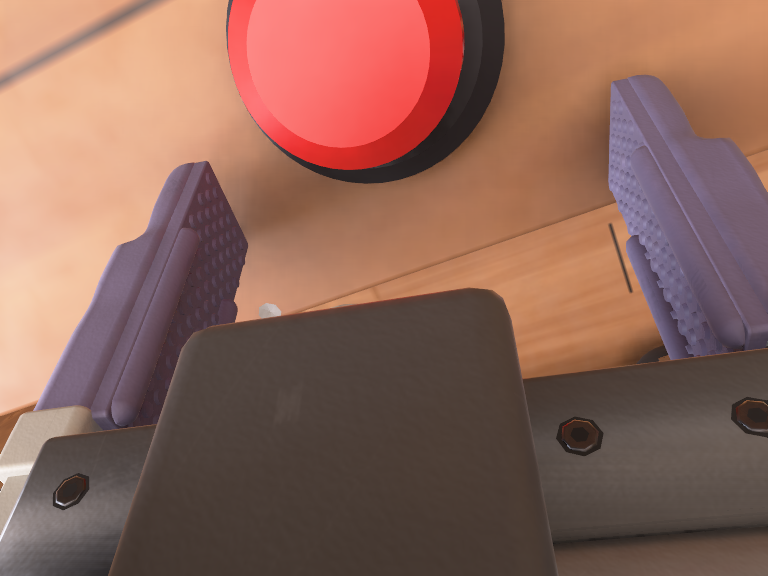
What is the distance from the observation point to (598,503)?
62mm

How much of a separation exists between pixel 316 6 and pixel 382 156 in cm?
3.1

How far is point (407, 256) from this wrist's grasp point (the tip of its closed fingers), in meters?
0.027

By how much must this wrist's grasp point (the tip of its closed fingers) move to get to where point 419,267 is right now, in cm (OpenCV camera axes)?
(0.3, 2.3, 1.8)

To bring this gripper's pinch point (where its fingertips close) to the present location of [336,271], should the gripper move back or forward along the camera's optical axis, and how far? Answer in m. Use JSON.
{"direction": "forward", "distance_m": 0.022}

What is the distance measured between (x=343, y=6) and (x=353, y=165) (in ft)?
0.103

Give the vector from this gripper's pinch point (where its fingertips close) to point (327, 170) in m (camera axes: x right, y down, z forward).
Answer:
(-0.021, -0.001, 0.003)

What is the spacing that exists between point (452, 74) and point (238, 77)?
1.73 inches

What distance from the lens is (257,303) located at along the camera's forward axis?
18.5 centimetres

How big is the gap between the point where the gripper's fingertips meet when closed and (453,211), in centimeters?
1.8

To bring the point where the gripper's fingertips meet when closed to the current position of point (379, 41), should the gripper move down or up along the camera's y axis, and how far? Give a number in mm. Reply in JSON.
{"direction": "up", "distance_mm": 18}

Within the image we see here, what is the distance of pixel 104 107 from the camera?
0.167 meters

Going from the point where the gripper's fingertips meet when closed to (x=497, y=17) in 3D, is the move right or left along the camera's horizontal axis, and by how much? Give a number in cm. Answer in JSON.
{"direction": "right", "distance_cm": 1.9}

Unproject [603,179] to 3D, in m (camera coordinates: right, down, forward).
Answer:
(0.055, -0.027, 0.157)

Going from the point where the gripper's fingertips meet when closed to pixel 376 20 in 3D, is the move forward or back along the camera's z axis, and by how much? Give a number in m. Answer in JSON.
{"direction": "back", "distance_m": 0.038}

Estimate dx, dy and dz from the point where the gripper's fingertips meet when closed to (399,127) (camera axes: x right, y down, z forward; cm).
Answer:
(-0.3, -0.3, -3.0)

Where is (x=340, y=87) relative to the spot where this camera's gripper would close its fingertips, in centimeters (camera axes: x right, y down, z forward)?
(-1.5, -1.1, -3.2)

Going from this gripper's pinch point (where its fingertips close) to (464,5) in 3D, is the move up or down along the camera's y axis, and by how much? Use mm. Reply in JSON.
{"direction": "up", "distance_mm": 32}

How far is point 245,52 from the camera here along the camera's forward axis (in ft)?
0.406

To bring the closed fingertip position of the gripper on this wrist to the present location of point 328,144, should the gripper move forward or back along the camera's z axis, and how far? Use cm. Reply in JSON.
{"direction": "back", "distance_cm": 2.7}
